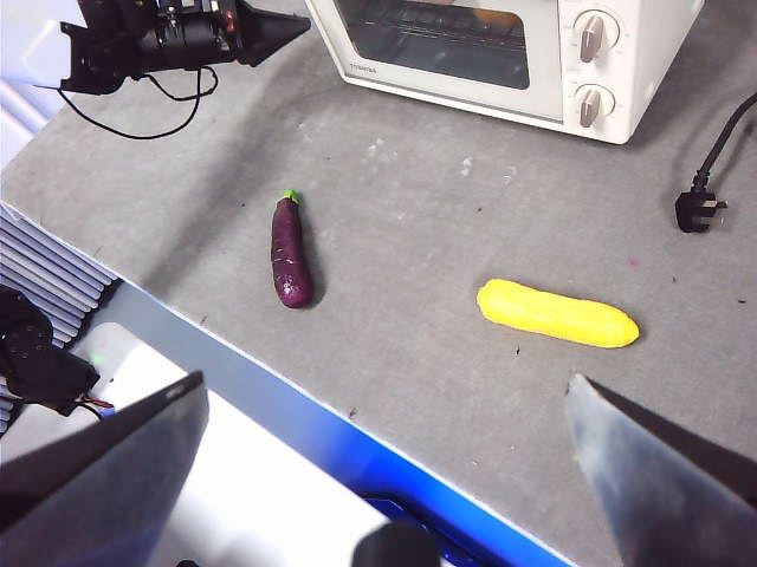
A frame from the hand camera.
[request] Figure out whether the yellow vegetable lies left or right of the hand.
[reply] Right
[request] Figure out whether the eggplant lies left or right of the hand.
[reply] Left
[request] Along the gripper's pointing direction, how far is the fingertip plane from the eggplant?
[reply] 391 millimeters
[request] Estimate how much forward motion is left before the fingertips come level with the yellow vegetable.
[reply] 276 millimeters
